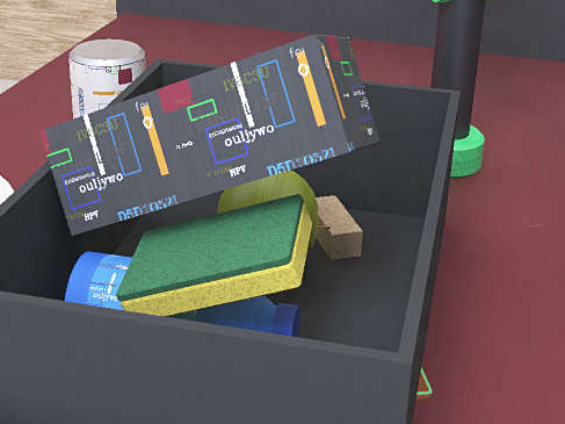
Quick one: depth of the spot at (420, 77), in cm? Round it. That's 117 cm.
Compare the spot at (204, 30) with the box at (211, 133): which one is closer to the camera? The box at (211, 133) is closest.
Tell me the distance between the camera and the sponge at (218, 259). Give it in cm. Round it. It's about 59 cm away.
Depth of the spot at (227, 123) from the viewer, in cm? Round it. The depth is 59 cm.
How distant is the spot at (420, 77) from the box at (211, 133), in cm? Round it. The distance is about 62 cm.
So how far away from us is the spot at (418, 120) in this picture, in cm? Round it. About 80 cm from the camera.
